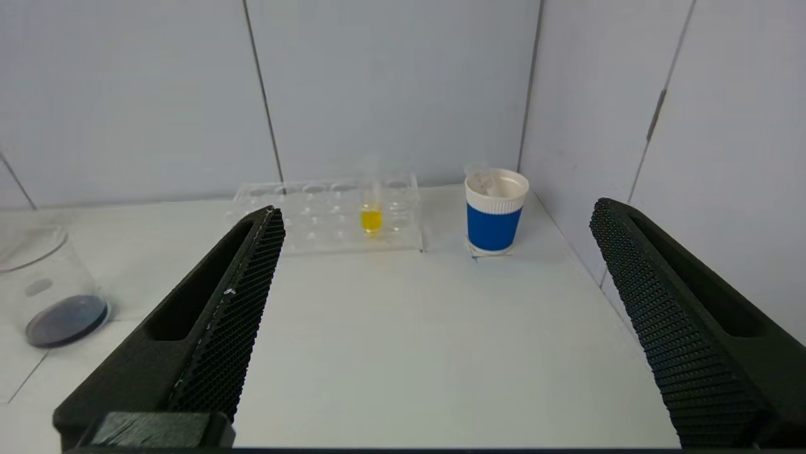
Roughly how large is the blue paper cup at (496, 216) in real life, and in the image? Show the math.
Real span ≈ 10.8 cm
Edge pixels: (496, 169), (496, 254)
Span in the image = 254 − 169 = 85 px
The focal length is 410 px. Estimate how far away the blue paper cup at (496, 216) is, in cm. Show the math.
Depth = focal length × real span ÷ span in the image = 410 × 10.8 ÷ 85 = 52.1 cm
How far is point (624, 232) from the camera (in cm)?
10.7
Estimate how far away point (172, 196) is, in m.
0.666
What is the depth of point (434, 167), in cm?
68.2
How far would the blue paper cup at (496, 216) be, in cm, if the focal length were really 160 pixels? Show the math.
Depth = focal length × real span ÷ span in the image = 160 × 10.8 ÷ 85 = 20.3 cm
